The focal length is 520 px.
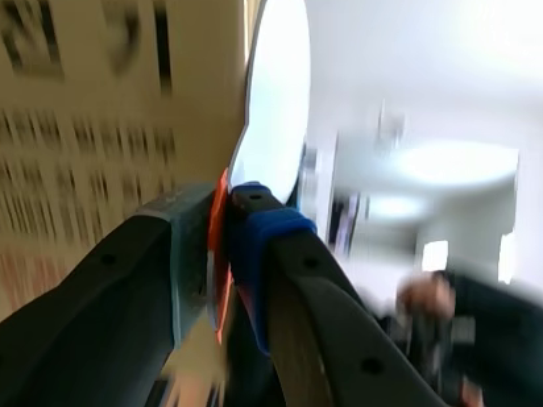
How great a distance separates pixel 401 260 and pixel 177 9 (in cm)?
270.3

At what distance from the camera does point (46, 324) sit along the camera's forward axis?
70mm

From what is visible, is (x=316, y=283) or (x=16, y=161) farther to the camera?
(x=16, y=161)

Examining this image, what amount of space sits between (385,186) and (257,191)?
2.67 metres

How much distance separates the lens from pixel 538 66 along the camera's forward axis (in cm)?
201.9

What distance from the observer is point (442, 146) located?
2.60 meters

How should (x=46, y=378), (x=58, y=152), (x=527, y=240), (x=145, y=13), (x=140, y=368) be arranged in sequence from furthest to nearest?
(x=527, y=240) → (x=58, y=152) → (x=145, y=13) → (x=140, y=368) → (x=46, y=378)

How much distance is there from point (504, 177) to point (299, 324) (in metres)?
2.78

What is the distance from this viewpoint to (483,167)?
102.48 inches

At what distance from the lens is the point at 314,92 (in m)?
2.64

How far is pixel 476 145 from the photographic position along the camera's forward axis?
2.57m

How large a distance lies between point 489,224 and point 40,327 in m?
2.82

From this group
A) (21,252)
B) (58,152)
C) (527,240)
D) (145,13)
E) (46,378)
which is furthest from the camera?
(527,240)

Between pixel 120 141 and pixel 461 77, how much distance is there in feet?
7.59

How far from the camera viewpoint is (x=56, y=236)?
0.542 feet

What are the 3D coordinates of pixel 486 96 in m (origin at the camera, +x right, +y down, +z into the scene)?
(0.998, -0.496, 2.363)

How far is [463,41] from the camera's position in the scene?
193.4cm

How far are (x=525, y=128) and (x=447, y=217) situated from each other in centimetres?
58.7

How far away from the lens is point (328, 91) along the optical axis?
2599mm

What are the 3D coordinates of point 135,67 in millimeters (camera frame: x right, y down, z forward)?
(-34, -34, 127)

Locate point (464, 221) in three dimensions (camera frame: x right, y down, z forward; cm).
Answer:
(100.7, 9.5, 268.6)

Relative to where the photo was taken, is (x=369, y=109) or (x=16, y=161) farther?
(x=369, y=109)

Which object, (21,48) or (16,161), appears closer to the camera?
(21,48)
